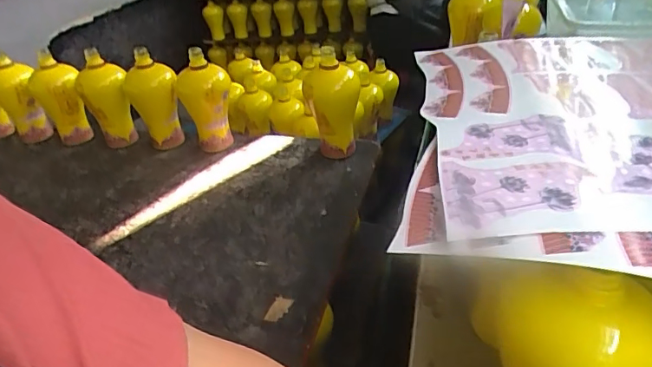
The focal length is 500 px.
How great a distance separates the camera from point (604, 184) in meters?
0.35

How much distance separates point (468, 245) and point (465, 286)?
9.89 inches

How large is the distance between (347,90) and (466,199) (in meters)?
0.51

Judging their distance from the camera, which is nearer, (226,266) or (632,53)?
(632,53)

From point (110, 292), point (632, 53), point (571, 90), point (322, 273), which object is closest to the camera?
point (110, 292)

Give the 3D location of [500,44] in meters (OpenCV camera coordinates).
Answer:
(0.211, -0.168, 0.603)

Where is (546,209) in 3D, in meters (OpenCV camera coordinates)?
(0.150, 0.018, 0.339)

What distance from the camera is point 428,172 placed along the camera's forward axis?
415 millimetres

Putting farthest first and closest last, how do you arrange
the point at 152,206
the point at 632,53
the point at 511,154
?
the point at 152,206 > the point at 632,53 > the point at 511,154

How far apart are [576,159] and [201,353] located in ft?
1.00

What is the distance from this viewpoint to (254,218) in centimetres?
82.3

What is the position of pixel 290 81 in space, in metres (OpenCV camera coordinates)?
(-0.093, -0.270, 1.311)

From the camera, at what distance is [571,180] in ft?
1.19

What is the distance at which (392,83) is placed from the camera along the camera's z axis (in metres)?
1.29

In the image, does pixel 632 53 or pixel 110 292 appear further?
pixel 632 53

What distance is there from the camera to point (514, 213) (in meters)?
0.34

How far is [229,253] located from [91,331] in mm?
522

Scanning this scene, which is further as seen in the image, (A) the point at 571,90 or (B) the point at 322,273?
(B) the point at 322,273

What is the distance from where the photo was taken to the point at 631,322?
1.010 feet

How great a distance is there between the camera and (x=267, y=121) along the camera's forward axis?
1308 millimetres

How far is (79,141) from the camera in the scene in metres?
1.06

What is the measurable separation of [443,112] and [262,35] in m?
1.51
